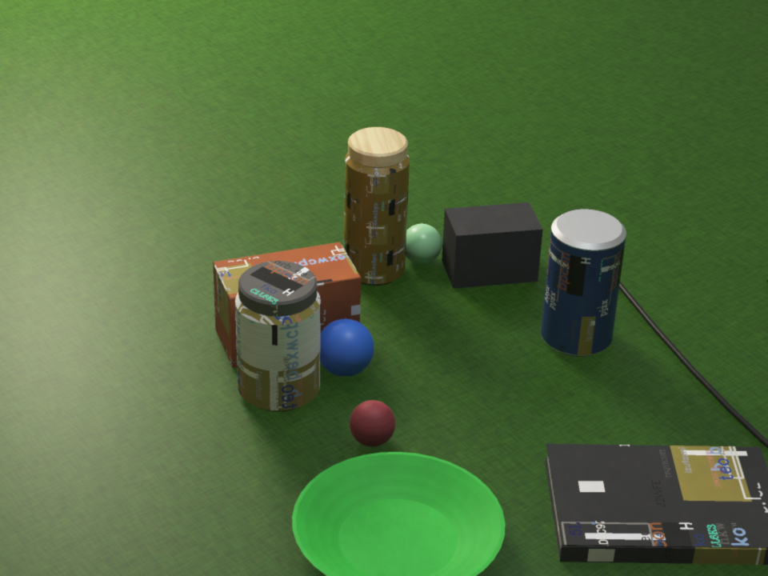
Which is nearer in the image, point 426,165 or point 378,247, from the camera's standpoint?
point 378,247

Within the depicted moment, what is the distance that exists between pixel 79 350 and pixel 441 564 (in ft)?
1.370

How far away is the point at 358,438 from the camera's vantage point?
1.316 metres

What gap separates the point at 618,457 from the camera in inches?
51.24

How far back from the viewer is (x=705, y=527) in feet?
4.046

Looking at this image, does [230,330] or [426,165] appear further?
[426,165]

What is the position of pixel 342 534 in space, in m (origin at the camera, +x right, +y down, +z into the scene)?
(-0.032, 0.192, 1.234)

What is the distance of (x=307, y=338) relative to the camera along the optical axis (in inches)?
52.33

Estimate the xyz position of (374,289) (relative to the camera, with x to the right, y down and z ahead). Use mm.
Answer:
(-10, 1, 1528)

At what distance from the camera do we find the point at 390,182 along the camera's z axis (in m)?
1.465

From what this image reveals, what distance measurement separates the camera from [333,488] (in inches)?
49.63

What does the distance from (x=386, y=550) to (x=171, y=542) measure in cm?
16.6

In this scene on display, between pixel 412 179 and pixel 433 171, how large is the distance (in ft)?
0.097

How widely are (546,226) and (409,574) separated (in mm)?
536

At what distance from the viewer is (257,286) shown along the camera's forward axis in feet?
4.324

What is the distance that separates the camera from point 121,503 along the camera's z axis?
1.262m

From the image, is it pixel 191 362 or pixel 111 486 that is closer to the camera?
pixel 111 486

